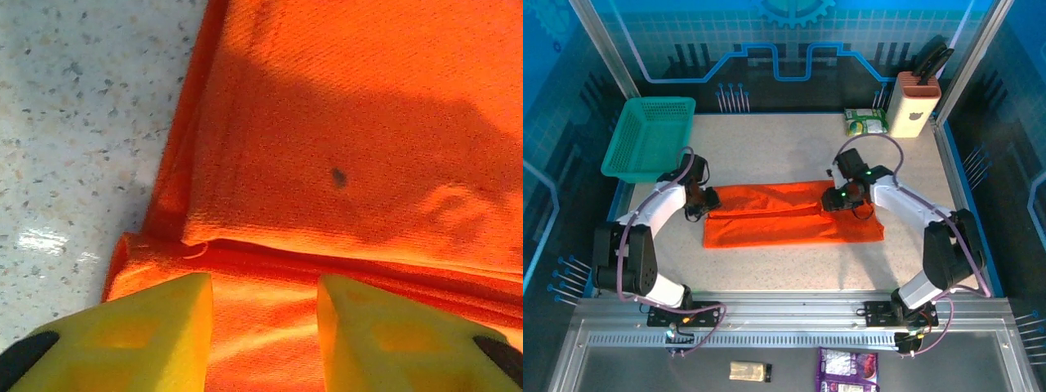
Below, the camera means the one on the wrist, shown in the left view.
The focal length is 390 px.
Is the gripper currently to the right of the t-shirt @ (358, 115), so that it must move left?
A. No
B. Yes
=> A
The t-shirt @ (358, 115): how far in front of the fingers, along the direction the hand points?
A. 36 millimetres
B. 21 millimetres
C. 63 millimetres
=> C
